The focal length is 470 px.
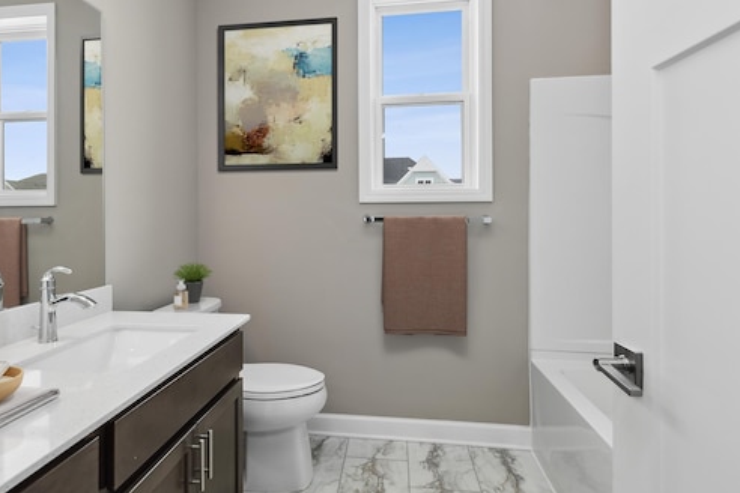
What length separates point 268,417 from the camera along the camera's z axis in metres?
1.96

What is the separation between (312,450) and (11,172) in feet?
6.03

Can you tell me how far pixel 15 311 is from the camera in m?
1.35

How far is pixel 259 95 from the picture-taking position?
2.57 metres

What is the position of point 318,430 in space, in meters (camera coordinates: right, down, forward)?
(-0.29, 1.00, 2.62)

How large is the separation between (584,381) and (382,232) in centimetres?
123

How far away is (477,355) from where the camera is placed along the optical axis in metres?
2.57

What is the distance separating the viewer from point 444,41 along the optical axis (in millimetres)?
2591

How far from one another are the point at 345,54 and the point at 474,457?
2173mm

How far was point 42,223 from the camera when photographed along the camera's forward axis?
57.9 inches

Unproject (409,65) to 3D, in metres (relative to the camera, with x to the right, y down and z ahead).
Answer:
(0.22, -1.01, 2.61)

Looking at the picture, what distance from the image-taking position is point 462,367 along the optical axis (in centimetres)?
258

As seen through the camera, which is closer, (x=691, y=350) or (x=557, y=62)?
(x=691, y=350)

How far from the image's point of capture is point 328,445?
2.50 meters

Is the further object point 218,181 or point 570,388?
point 218,181

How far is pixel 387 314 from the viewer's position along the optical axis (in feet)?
8.33

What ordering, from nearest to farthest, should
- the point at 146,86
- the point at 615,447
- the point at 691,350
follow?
the point at 691,350 → the point at 615,447 → the point at 146,86

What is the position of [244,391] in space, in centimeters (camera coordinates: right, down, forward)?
(-52, 60, 196)

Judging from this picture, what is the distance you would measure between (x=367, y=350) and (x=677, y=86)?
6.77 ft

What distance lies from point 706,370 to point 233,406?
1.39 metres

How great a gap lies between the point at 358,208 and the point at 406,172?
34 cm

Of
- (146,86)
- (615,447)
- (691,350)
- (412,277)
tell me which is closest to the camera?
(691,350)

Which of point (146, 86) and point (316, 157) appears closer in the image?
point (146, 86)
